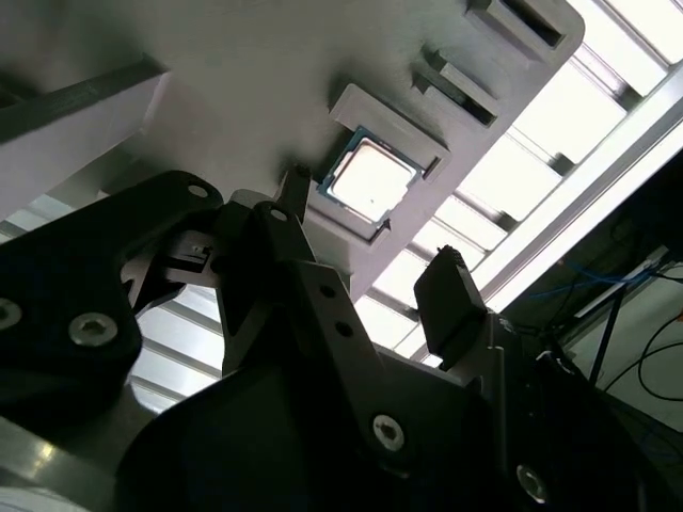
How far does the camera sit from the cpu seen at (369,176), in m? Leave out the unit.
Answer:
0.198
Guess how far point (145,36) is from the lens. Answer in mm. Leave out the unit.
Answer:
179
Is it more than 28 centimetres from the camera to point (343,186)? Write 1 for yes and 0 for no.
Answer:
0
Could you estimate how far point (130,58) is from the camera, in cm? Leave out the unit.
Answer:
18.4
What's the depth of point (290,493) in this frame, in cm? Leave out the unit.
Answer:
5.7
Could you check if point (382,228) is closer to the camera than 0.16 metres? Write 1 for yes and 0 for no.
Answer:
0
